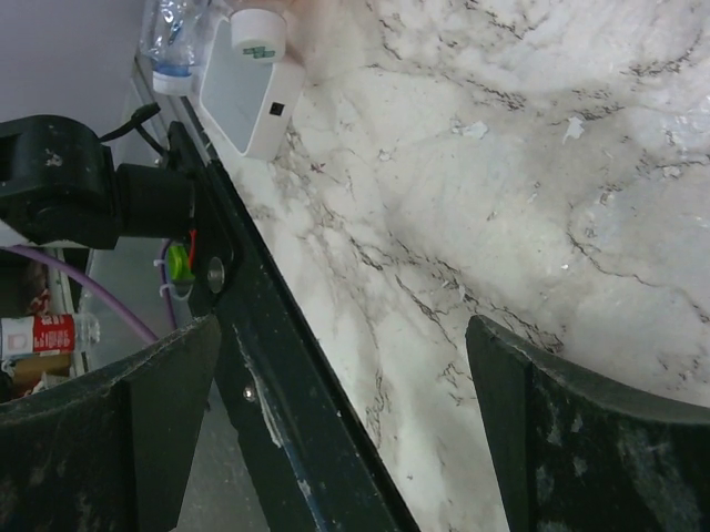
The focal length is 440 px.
Input: What's the depth of the spot at (9, 176) in this frame? Round it. Don't use digits.
Output: Twenty-nine centimetres
Input: The spot at (668, 228) vs the spot at (264, 396): is the first one farther from the camera? (yes/no)
Output: No
Input: How far from the camera would you say the spot at (286, 429) is? Round it. Don't use digits.
Output: Twenty-nine centimetres
Input: Farther one, the spot at (271, 411) or the spot at (406, 433)?
Output: The spot at (271, 411)
Input: Can you tell how far the spot at (526, 159) is from the camera? Round it. Don't use digits.
Output: Seventeen centimetres
Input: What's the 3D distance the spot at (9, 176) to the spot at (286, 429)? Round it. Don't use digits.
Output: Twenty-five centimetres
Input: Estimate the distance that separates the spot at (668, 228) and the spot at (526, 159). Round it. Don't use digits.
Output: Six centimetres
